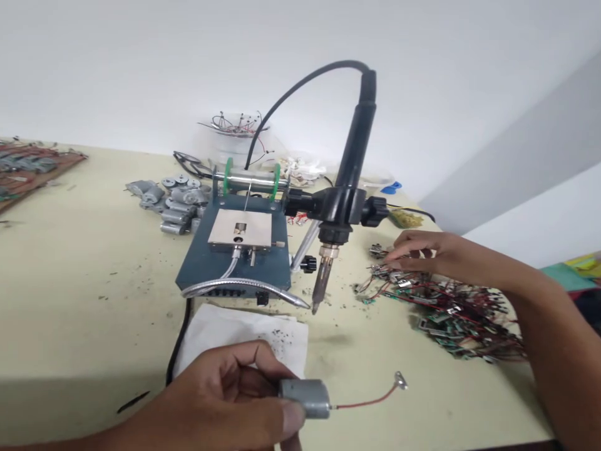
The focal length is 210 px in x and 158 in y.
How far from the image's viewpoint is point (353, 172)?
13.8 cm

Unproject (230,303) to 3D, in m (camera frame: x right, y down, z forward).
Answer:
(-0.085, 0.126, 0.242)

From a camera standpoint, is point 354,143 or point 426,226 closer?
point 354,143

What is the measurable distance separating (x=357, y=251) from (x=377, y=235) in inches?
3.13

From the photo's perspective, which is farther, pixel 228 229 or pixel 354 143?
pixel 228 229

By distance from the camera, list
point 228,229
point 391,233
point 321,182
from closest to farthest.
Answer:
point 228,229 → point 391,233 → point 321,182

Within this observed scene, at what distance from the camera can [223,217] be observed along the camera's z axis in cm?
22.5

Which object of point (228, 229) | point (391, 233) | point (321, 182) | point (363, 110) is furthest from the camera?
point (321, 182)

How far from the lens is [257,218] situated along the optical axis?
0.773 ft

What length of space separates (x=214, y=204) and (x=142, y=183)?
156 mm

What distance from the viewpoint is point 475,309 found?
0.982ft

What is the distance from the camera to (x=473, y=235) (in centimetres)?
53.5

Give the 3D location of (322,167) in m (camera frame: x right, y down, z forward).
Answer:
(0.050, -0.183, 0.492)

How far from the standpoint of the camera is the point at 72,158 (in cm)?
35.5

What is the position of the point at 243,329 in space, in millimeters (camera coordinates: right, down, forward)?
(-61, 150, 216)

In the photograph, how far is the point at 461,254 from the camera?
26.6 cm

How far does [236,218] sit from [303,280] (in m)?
0.151

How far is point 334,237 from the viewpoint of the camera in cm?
13.9

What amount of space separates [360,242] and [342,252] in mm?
52

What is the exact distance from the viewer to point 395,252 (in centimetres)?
31.7

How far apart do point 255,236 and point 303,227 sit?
0.179 meters

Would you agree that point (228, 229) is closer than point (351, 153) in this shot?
No

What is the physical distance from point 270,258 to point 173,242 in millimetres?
166
